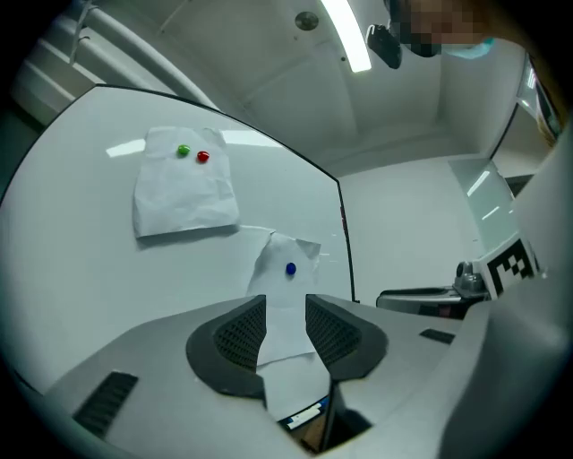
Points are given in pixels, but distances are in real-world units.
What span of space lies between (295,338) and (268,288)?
147 mm

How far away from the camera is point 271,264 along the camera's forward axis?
0.310 metres

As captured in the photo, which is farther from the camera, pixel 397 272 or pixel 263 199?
pixel 397 272

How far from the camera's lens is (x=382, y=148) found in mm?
1430

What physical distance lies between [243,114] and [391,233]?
230.2cm

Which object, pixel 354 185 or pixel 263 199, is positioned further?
pixel 354 185

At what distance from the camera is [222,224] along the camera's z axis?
26.7 centimetres

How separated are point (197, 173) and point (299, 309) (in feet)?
1.351

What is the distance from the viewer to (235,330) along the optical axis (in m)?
0.067

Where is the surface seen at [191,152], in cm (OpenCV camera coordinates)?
(-23.9, -19.1, 26.9)

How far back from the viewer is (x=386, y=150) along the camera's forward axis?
1393 mm

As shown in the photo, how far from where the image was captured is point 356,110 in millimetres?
1345

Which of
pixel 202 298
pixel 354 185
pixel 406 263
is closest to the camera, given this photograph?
pixel 202 298

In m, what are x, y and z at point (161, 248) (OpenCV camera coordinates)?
(-0.225, 0.035, 0.190)

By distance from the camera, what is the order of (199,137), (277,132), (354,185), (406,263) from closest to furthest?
(199,137) < (406,263) < (354,185) < (277,132)

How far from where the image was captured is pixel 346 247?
1.695 feet

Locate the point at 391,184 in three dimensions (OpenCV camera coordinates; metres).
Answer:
(1.181, -0.511, 1.264)

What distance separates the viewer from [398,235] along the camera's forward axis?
1.108 meters

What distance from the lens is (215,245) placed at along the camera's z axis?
251mm

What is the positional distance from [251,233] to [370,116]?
2260 mm

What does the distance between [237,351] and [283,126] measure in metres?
2.291

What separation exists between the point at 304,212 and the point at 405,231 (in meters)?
1.274

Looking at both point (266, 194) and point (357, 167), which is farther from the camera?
point (357, 167)
